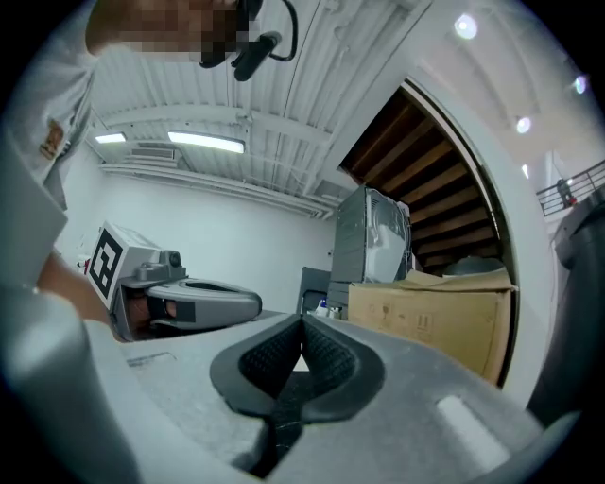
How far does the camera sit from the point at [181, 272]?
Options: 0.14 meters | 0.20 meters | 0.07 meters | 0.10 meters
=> 0.14 meters
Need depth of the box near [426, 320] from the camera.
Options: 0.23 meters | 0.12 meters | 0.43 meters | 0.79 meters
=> 0.23 meters
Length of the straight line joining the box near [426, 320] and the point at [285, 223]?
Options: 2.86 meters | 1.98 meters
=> 2.86 meters
